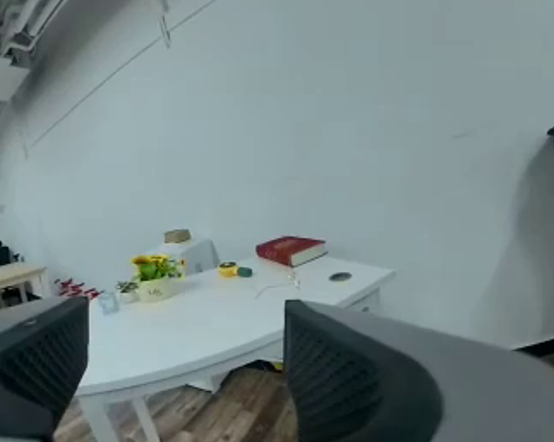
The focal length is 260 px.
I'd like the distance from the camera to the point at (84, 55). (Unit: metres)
1.510 metres
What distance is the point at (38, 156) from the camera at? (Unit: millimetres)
2089 millimetres
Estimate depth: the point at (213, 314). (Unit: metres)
0.739 metres
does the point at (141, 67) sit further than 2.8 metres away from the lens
no
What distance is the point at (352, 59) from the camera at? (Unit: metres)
1.051 metres
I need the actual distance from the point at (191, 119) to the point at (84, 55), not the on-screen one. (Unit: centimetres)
137.1 centimetres
